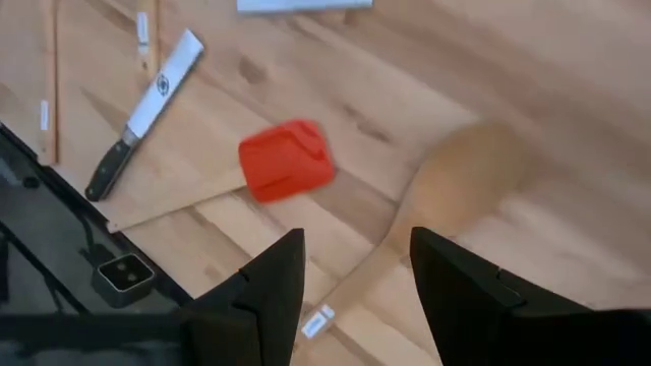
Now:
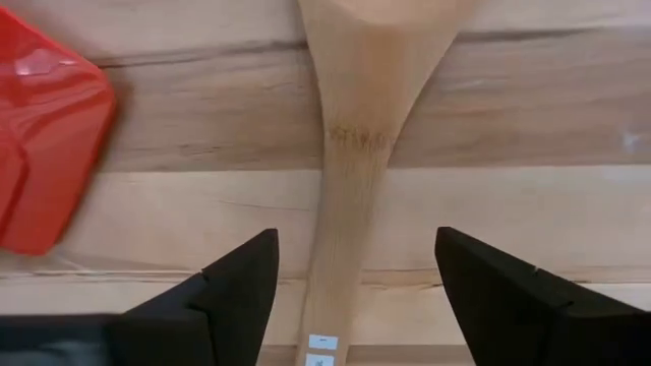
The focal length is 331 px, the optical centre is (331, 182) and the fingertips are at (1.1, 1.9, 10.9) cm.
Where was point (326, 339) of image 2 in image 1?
[330, 310]
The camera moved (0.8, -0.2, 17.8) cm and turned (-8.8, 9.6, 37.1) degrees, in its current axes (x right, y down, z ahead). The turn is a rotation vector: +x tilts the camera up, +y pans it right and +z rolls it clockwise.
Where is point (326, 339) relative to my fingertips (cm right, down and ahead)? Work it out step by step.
Same point in image 1: (330, 310)
Lens distortion: small
Without the rotation = (330, 310) rotated by (8.8, -9.6, -37.1) degrees = (338, 250)
Parallax in y = 250 - 339 = -89 px
Pixels from centre = 250 - 182 = 68 px
Depth = (focal length × move down - pixels from centre × move ahead) / parallax = (331 × (-0.2) - 68 × 17.8) / (-89) = (-66.2 - 1210.4) / (-89) = -1276.6 / (-89) = 14.3 cm
Right of the camera = (x - centre x) × depth / focal length = (326 - 331) × 14.3 / 331 = -0.2 cm
Down from the camera = (y - centre y) × depth / focal length = (339 - 182) × 14.3 / 331 = 6.8 cm
From the fingertips = (right, down, depth) - fingertips = (-0.2, 6.8, 14.3) - (1.1, 1.9, 10.9) = (-1.3, 4.9, 3.4) cm
If I closed now, would that point be between the fingertips? no
